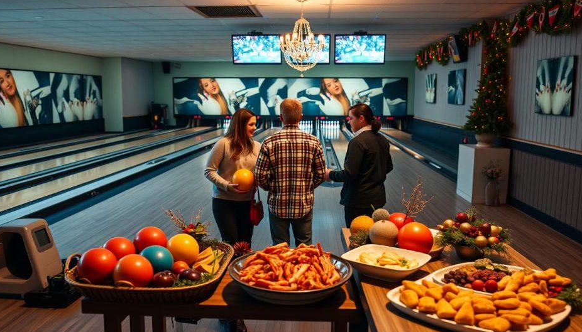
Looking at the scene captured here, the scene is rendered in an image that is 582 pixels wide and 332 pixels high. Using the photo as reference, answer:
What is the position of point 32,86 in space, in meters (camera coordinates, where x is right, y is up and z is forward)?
(-6.08, 1.86, 12.36)

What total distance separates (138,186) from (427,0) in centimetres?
465

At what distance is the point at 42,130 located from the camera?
1287 cm

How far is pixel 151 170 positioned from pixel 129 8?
129 inches

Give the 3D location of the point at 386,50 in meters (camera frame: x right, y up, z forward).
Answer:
(2.38, 2.88, 13.18)

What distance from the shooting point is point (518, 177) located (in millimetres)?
6373

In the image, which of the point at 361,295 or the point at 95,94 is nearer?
the point at 361,295

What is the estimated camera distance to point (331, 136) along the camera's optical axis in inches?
631

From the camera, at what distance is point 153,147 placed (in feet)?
41.7

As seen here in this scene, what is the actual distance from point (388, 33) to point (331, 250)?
6.08m

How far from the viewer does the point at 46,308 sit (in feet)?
10.8

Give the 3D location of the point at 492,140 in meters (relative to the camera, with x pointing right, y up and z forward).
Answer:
(2.62, 0.33, 6.91)

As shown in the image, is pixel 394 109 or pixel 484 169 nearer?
pixel 484 169

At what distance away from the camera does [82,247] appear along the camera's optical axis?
454 centimetres

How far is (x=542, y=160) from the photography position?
577 cm

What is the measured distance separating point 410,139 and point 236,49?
783 centimetres

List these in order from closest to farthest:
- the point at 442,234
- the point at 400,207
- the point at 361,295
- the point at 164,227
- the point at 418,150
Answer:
the point at 361,295
the point at 442,234
the point at 164,227
the point at 400,207
the point at 418,150

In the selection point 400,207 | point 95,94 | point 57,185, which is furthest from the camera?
point 95,94

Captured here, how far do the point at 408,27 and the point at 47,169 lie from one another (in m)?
6.45

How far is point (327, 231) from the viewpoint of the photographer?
202 inches

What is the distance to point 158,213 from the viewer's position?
5.94m

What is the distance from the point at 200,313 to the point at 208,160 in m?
1.61

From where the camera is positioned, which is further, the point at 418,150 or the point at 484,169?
the point at 418,150
